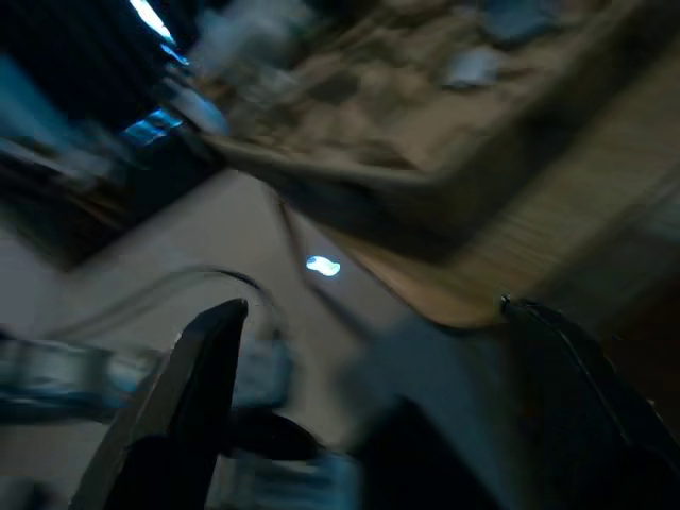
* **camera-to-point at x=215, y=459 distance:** 8.5 centimeters.
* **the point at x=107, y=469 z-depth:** 6.1 centimeters.
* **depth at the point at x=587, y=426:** 7.2 centimeters.
